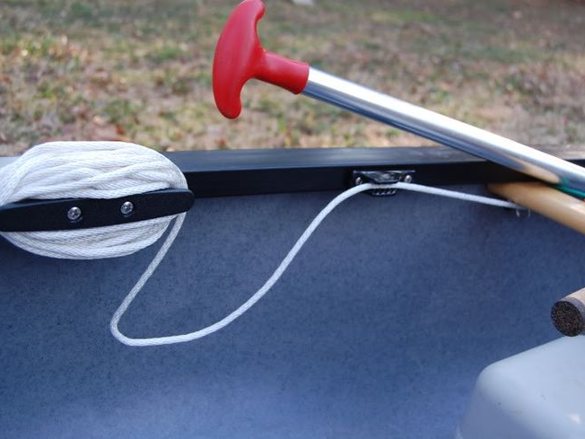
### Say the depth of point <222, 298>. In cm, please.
100.9

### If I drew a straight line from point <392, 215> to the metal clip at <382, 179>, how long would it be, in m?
0.081

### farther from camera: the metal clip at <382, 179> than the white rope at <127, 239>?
yes

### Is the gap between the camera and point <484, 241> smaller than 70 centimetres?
no

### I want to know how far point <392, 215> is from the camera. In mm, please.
1057

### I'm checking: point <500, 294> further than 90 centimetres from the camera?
yes

